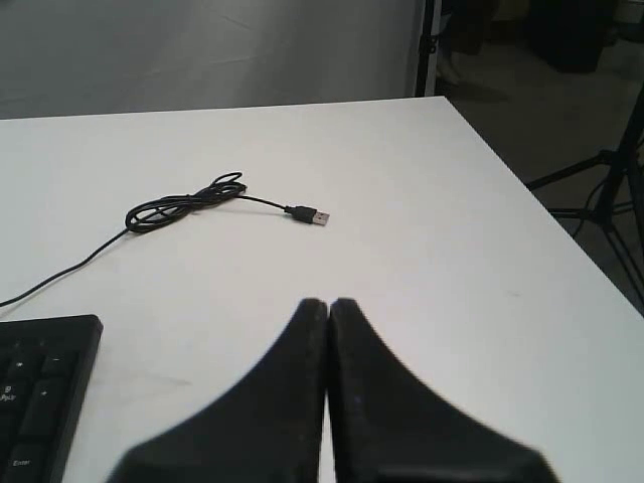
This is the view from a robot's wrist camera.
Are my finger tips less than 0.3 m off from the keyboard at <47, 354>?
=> Yes
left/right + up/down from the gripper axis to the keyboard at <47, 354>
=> 0.166 m to the left, then 0.108 m down
